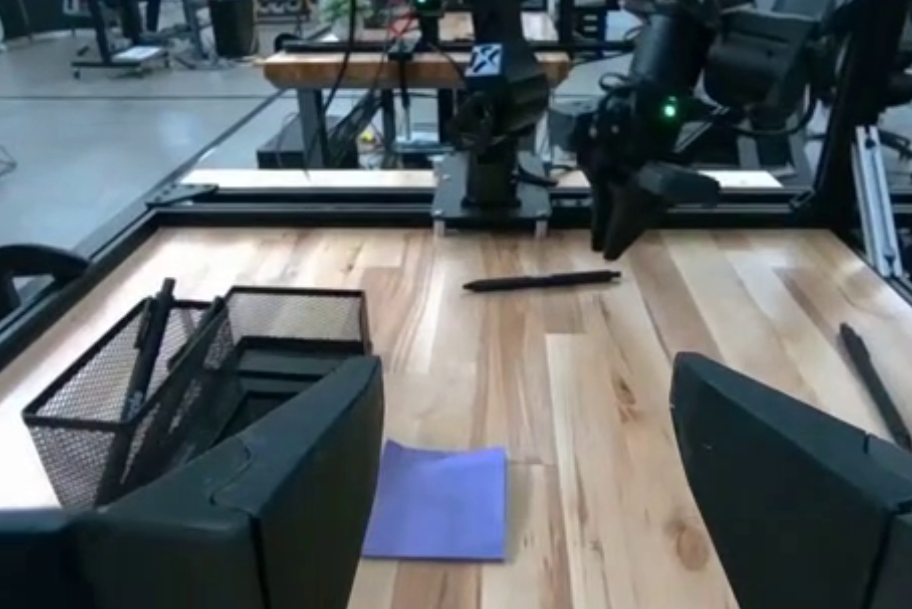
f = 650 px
how far up or down should you move the gripper, in its own frame, to line up on the purple notepad in centimeters? -> Down by 19.9 centimetres.
how much left or right till im lined up with the purple notepad
Give it in centimeters. -> Left by 3.4 centimetres.
Work out how far left or right the organizer at (228,370) is from the claw. Give it in centimeters. -> Left by 16.7 centimetres.
